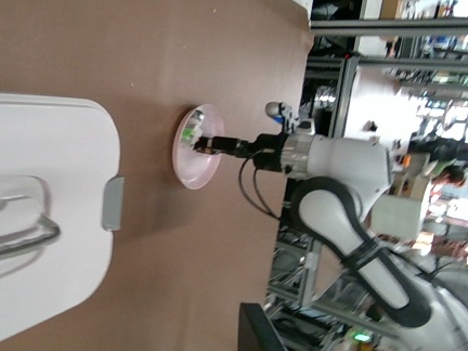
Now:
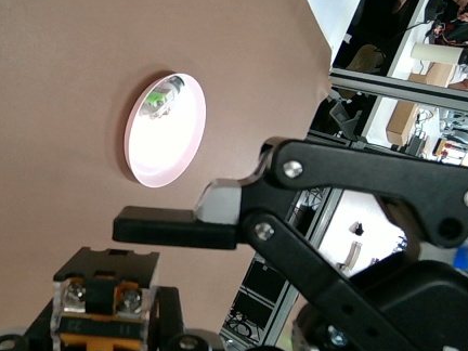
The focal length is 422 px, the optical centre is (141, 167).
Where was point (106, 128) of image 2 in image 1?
[160, 165]
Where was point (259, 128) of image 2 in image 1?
[263, 102]
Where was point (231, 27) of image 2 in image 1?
[222, 49]
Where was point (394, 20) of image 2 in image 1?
out of view
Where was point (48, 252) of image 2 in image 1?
[147, 257]
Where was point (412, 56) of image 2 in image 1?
out of view
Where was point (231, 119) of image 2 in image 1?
[240, 109]
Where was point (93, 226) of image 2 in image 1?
[168, 229]
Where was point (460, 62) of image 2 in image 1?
out of view
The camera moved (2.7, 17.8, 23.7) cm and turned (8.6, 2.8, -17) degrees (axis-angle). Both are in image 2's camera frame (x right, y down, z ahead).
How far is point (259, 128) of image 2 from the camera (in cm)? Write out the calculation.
Match in image 1: (263, 102)
Lens distortion: small
With the camera's turn undone = (263, 102) rotated by (-8.6, -2.8, 17) degrees = (245, 200)
Shift in y = 200 - 128 = 72 px
Pixels from centre = 200 - 167 = 33 px
Depth = (focal length · move down - pixels from centre · move ahead) / shift = (422 · 17.8 - 33 · 23.7) / 72 = (7511.6 - 782.1) / 72 = 6729.5 / 72 = 93.5 cm
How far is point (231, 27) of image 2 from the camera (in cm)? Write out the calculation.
Match in image 1: (222, 49)
Lens distortion: small
With the camera's turn undone = (222, 49) rotated by (-8.6, -2.8, 17) degrees = (220, 139)
Shift in y = 139 - 27 = 112 px
Pixels from centre = 139 - 167 = -28 px
Depth = (focal length · move down - pixels from centre · move ahead) / shift = (422 · 17.8 - (-28) · 23.7) / 112 = (7511.6 - (-663.6)) / 112 = 8175.2 / 112 = 73.0 cm
